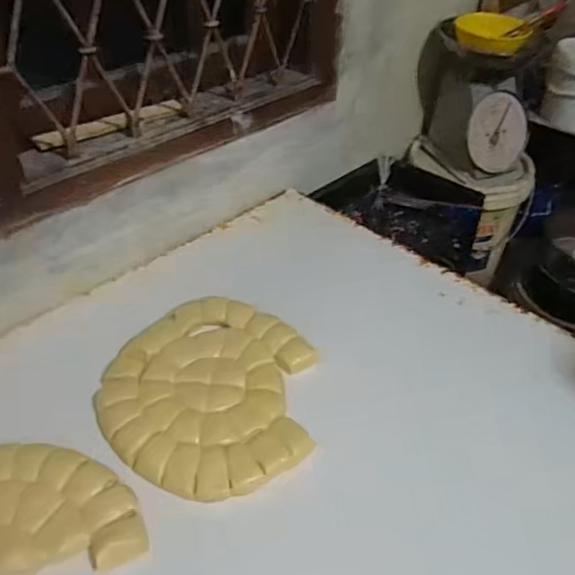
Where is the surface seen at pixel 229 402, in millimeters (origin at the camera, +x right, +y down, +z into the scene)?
(-76, 149, 731)

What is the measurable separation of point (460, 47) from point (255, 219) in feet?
2.003

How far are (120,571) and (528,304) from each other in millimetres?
1231

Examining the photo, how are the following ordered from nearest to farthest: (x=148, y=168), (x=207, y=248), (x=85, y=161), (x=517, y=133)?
(x=85, y=161) < (x=148, y=168) < (x=207, y=248) < (x=517, y=133)

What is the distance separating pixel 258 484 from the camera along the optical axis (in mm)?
651

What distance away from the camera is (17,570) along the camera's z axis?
0.573 metres

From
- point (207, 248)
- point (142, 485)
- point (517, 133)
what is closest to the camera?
point (142, 485)

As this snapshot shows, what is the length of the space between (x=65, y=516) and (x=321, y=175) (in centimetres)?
85.3

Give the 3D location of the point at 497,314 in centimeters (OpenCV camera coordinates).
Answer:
(33.3, 4.3, 89.2)

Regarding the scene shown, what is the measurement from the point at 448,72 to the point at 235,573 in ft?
3.887

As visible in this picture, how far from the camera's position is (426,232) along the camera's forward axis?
1228 millimetres

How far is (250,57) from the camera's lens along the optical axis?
3.192 ft

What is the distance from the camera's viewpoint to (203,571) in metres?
0.589

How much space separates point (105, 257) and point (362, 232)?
0.464 m

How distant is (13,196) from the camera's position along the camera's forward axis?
0.772 meters

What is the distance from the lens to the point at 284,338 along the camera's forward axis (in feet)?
2.678

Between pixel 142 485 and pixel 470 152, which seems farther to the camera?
pixel 470 152

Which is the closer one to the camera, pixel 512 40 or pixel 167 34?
pixel 167 34

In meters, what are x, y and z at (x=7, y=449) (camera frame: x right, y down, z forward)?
(-0.329, 0.190, 0.660)

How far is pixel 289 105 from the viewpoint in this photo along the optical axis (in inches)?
42.63

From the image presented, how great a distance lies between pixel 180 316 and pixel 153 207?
21.7 cm

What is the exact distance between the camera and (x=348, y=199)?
1325mm
